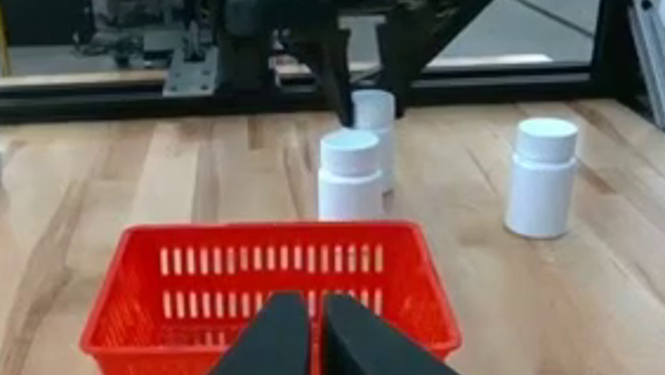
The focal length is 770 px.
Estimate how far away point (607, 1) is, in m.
0.765
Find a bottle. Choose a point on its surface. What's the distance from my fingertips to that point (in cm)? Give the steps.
Where the fingertips would meet: pixel (316, 328), depth ≈ 11.0 cm
Bottle: pixel (545, 163), depth ≈ 48.8 cm
Forward = object depth − fingertip depth = 48.8 − 11.0 = 37.8 cm
Right of the fingertips ≈ 18.2 cm
Down from the fingertips ≈ -3.9 cm
Straight-line distance = √(forward² + right² + down²) = √(37.8² + 18.2² + (-3.9)²) = 42.1 cm
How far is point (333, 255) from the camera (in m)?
0.403
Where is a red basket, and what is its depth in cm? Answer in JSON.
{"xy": [199, 272], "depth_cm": 40.2}
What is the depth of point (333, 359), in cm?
8.9
